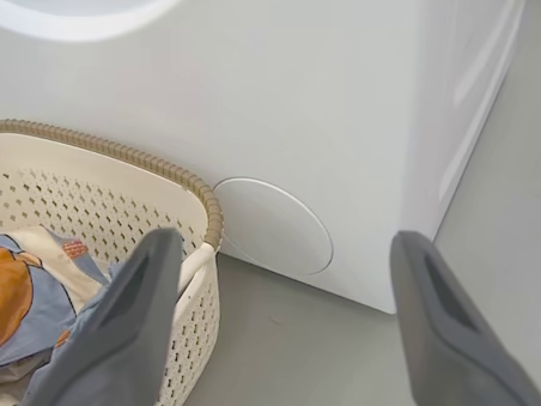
Weighing the spot at pixel 190,114 against the spot at pixel 448,405 for camera distance, the nearer is the spot at pixel 448,405.
In camera coordinates, the round white cover seen at 274,224 has a depth of 472 millimeters.
The z-distance from the camera to the spot at pixel 390,405 is 454 millimeters.
By my estimate, the spot at pixel 353,320 is 510 millimeters from the camera.
The spot at pixel 503,246 sits 557 millimeters from the camera.
The spot at pixel 307,391 lies at a distance from the round white cover seen at 274,224 of about 135 millimeters.
